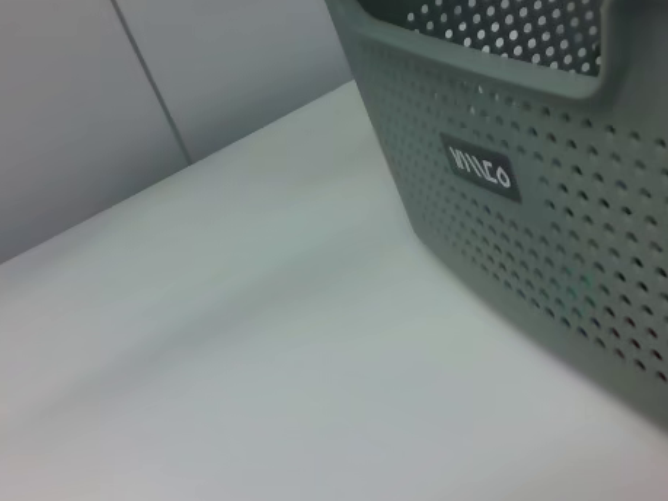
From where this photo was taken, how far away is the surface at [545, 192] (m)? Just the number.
0.338
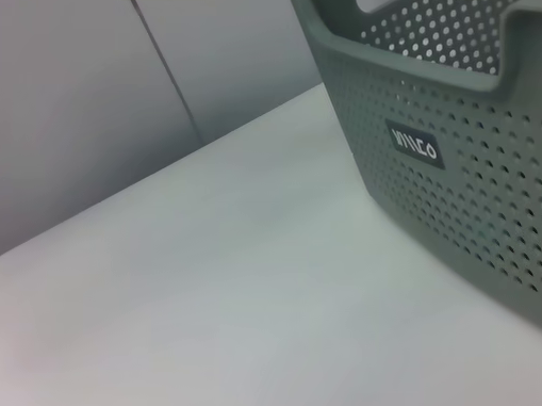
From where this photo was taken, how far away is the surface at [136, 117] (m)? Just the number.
0.852
